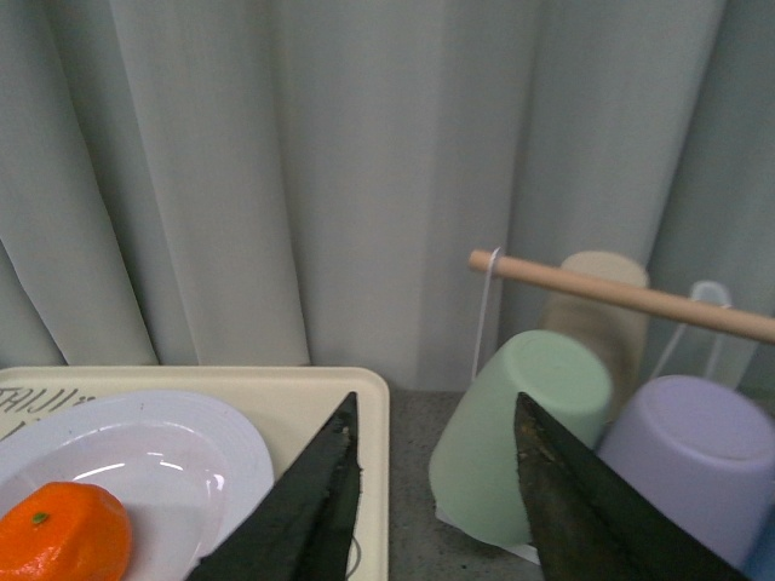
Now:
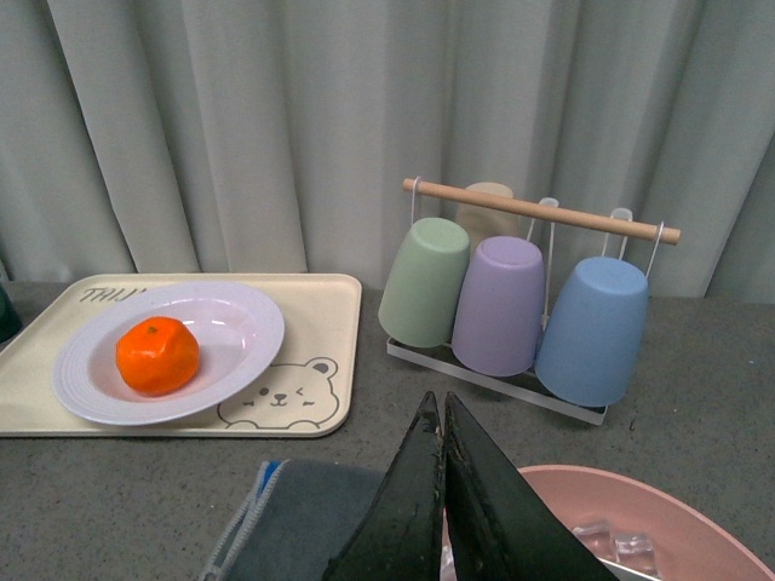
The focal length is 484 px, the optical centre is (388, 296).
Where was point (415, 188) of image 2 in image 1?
[493, 267]
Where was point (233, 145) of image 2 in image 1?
[195, 193]
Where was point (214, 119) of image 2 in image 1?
[165, 152]
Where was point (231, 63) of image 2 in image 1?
[188, 64]
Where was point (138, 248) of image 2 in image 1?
[64, 336]
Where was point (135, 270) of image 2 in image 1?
[62, 361]
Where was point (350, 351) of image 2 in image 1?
[380, 515]
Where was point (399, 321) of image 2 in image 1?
[471, 507]
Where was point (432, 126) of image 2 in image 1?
[503, 162]
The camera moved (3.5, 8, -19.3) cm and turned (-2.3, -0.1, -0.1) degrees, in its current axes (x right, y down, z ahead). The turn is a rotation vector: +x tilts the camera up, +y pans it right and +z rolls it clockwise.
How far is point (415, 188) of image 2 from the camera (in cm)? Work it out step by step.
Same point in image 1: (493, 267)
Lens distortion: small
Corrected for the turn = (493, 267) rotated by (2.3, 0.1, 0.1) degrees = (494, 248)
Shift in x = 494 - 415 = 79 px
Pixels from centre = 494 - 388 = 106 px
Depth = (focal length * move right - pixels from centre * move ahead) / shift = (484 * 3.5 - 106 * (-19.3)) / 79 = (1694 - (-2045.8)) / 79 = 3739.8 / 79 = 47.3 cm
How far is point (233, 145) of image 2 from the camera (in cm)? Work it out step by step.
Same point in image 1: (195, 193)
Lens distortion: small
Corrected for the turn = (195, 193) rotated by (2.3, 0.1, 0.1) degrees = (194, 172)
Shift in x = 194 - 233 = -39 px
Pixels from centre = 194 - 388 = -194 px
Depth = (focal length * move right - pixels from centre * move ahead) / shift = (484 * 3.5 - (-194) * (-19.3)) / (-39) = (1694 - 3744.2) / (-39) = -2050.2 / (-39) = 52.6 cm
